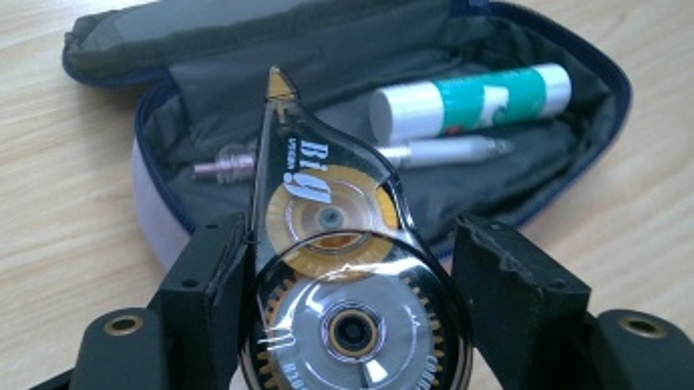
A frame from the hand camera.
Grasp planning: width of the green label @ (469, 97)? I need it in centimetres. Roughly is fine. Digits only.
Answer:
2
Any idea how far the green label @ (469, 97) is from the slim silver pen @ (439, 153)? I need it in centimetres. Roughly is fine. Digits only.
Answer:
3
